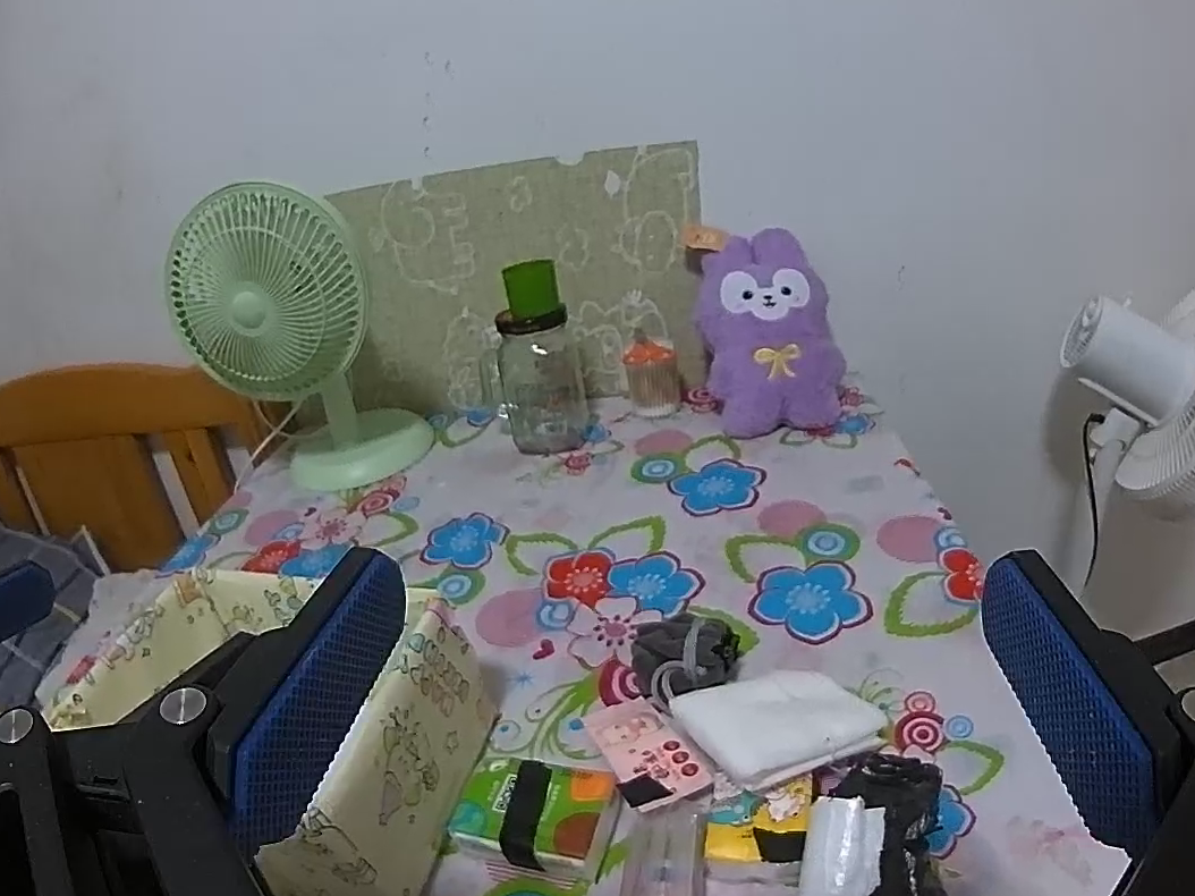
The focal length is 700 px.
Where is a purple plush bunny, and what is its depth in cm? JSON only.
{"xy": [773, 332], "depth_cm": 68.3}
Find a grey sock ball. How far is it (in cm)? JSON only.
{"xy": [685, 652], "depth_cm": 36.6}
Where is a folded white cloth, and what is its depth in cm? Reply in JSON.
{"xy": [773, 723], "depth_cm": 29.5}
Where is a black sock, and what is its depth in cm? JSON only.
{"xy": [908, 848], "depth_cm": 22.5}
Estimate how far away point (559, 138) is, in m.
0.734
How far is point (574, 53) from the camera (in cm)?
70.3
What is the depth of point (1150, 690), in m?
0.068
